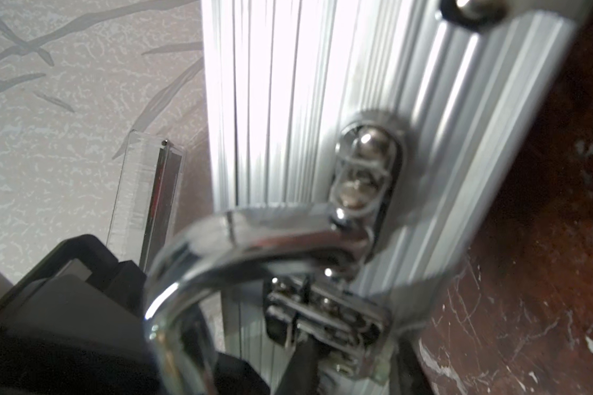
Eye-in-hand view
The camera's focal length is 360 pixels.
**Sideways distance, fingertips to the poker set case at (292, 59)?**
left: 1.1 cm

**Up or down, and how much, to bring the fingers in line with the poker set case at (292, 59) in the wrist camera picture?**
up: 7.3 cm

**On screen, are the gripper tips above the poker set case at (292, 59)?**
no

